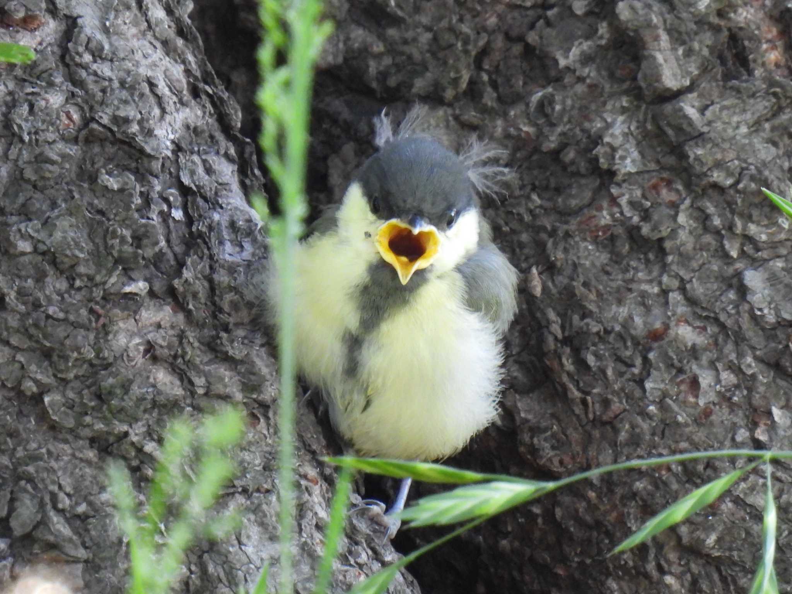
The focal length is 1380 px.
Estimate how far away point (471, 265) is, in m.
0.291
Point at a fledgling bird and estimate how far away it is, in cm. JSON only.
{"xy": [406, 299], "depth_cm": 27.8}
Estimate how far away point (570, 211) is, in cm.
30.0
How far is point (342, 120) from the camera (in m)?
0.322
